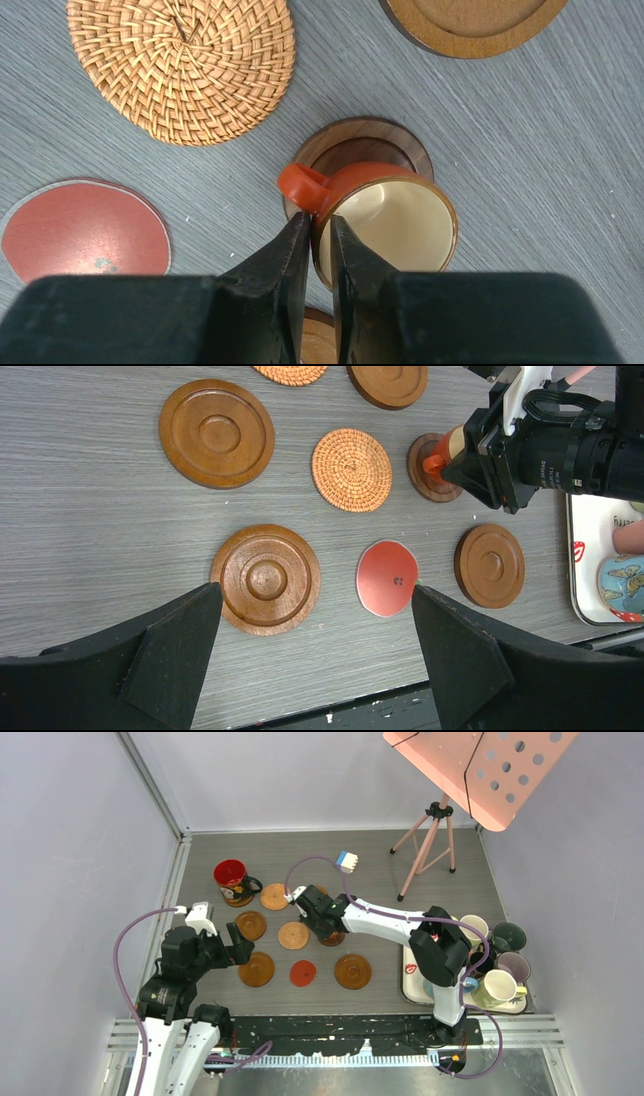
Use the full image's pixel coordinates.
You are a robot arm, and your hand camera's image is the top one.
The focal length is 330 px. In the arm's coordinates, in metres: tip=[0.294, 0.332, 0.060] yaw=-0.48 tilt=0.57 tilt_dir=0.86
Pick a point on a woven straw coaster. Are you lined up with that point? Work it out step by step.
Woven straw coaster: at (181, 64)
Where the gripper would land: (317, 219)
Gap right in the picture ≈ -0.059 m
Gap up in the picture ≈ 0.066 m
Picture right, in the arm's axes = (cos(yaw), sin(yaw)) = (cos(-0.48), sin(-0.48)) = (0.887, -0.462)
Picture up, in the arm's axes = (-sin(yaw), cos(yaw)) = (0.462, 0.887)
Move = gap right × picture right + gap up × picture up = -0.059 × (0.887, -0.462) + 0.066 × (0.462, 0.887) = (-0.022, 0.086) m
New position = tip + move = (0.294, 0.332) + (-0.022, 0.086) = (0.272, 0.418) m
Length of the move = √((-0.022)² + 0.086²) = 0.089 m
Lined up (within 0.02 m)? 0.089 ≥ 0.02, so no
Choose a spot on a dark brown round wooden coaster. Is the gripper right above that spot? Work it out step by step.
Dark brown round wooden coaster: at (364, 140)
Where the gripper would land: (317, 219)
Gap right in the picture ≈ 0.031 m
Gap up in the picture ≈ 0.029 m
Picture right, in the arm's axes = (cos(yaw), sin(yaw)) = (cos(-0.48), sin(-0.48)) = (0.887, -0.462)
Picture up, in the arm's axes = (-sin(yaw), cos(yaw)) = (0.462, 0.887)
Move = gap right × picture right + gap up × picture up = 0.031 × (0.887, -0.462) + 0.029 × (0.462, 0.887) = (0.041, 0.011) m
New position = tip + move = (0.294, 0.332) + (0.041, 0.011) = (0.335, 0.343) m
Length of the move = √(0.041² + 0.011²) = 0.042 m
Lined up (within 0.02 m)? 0.042 ≥ 0.02, so no
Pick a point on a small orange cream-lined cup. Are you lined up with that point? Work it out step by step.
Small orange cream-lined cup: at (379, 220)
Where the gripper would land: (317, 219)
Gap right in the picture ≈ 0.035 m
Gap up in the picture ≈ -0.009 m
Picture right, in the arm's axes = (cos(yaw), sin(yaw)) = (cos(-0.48), sin(-0.48)) = (0.887, -0.462)
Picture up, in the arm's axes = (-sin(yaw), cos(yaw)) = (0.462, 0.887)
Move = gap right × picture right + gap up × picture up = 0.035 × (0.887, -0.462) + (-0.009) × (0.462, 0.887) = (0.027, -0.024) m
New position = tip + move = (0.294, 0.332) + (0.027, -0.024) = (0.321, 0.308) m
Length of the move = √(0.027² + (-0.024)²) = 0.036 m
Lined up (within 0.02 m)? 0.036 ≥ 0.02, so no
